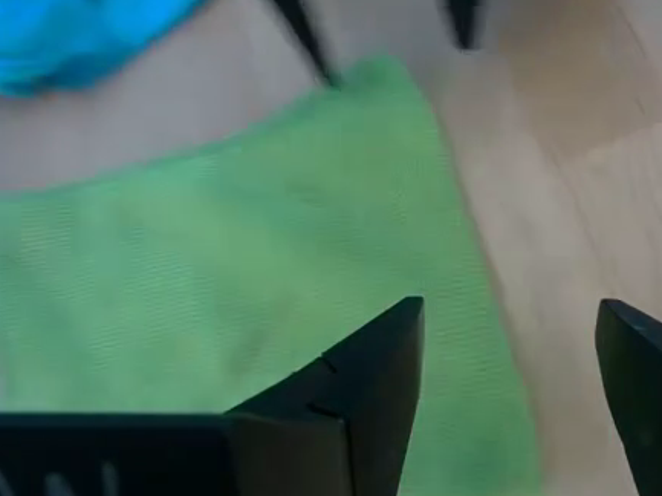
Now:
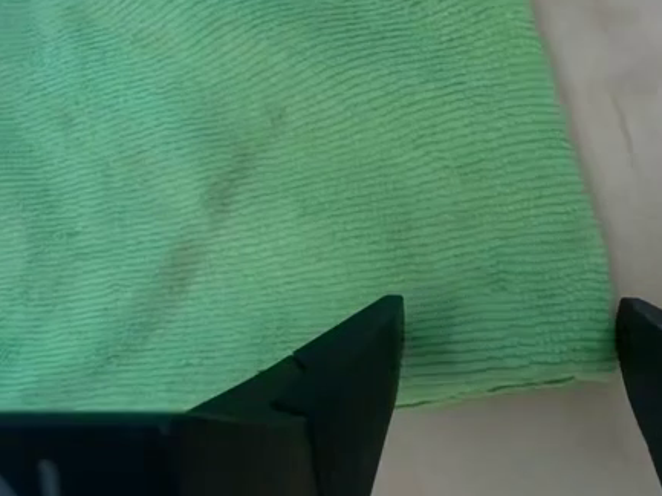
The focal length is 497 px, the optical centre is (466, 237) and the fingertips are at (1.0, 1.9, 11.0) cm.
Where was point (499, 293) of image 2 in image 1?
[454, 443]
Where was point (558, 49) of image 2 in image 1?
[491, 256]
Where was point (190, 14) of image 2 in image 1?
[218, 221]
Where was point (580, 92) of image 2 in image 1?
[507, 287]
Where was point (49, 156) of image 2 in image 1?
[95, 327]
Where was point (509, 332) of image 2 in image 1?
[465, 467]
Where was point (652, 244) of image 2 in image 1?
[559, 405]
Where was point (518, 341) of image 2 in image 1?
[470, 477]
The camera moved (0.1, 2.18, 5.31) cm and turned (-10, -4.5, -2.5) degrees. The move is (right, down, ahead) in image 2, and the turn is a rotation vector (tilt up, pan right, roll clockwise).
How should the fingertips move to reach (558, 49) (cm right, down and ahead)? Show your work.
Match in image 1: (491, 256)
Lens distortion: small
Corrected for the turn = (491, 256) rotated by (10, 4.5, 2.5) degrees = (532, 171)
Shift in y = 171 - 49 = 122 px
Pixels from centre = 171 - 237 = -66 px
Depth = (focal length × move down - pixels from centre × move ahead) / shift = (497 × 2.18 - (-66) × 5.31) / 122 = (1083.46 - (-350.46)) / 122 = 1433.92 / 122 = 11.8 cm
Right of the camera = (x - centre x) × depth / focal length = (558 - 466) × 11.8 / 497 = 2.2 cm
Down from the camera = (y - centre y) × depth / focal length = (49 - 237) × 11.8 / 497 = -4.5 cm
Offset = (right, down, depth) - fingertips = (2.2, -4.5, 11.8) - (1.0, 1.9, 11.0) = (1.2, -6.4, 0.8) cm
Would the fingertips close on that exact spot? no
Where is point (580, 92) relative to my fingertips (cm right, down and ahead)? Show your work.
Match in image 1: (507, 287)
Lens distortion: small
Corrected for the turn = (507, 287) rotated by (10, 4.5, 2.5) degrees = (546, 203)
Shift in y = 203 - 92 = 111 px
Pixels from centre = 203 - 237 = -34 px
Depth = (focal length × move down - pixels from centre × move ahead) / shift = (497 × 2.18 - (-34) × 5.31) / 111 = (1083.46 - (-180.54)) / 111 = 1264 / 111 = 11.4 cm
Right of the camera = (x - centre x) × depth / focal length = (580 - 466) × 11.4 / 497 = 2.6 cm
Down from the camera = (y - centre y) × depth / focal length = (92 - 237) × 11.4 / 497 = -3.3 cm
Offset = (right, down, depth) - fingertips = (2.6, -3.3, 11.4) - (1.0, 1.9, 11.0) = (1.6, -5.2, 0.4) cm
Would the fingertips close on that exact spot? no
